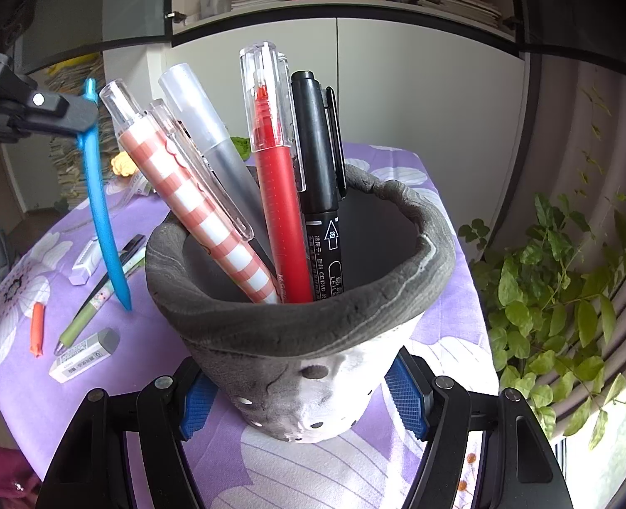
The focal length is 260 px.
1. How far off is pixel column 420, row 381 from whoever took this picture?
74 mm
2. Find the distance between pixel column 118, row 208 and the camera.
285 mm
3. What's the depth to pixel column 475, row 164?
600 mm
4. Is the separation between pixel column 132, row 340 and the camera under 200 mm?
yes
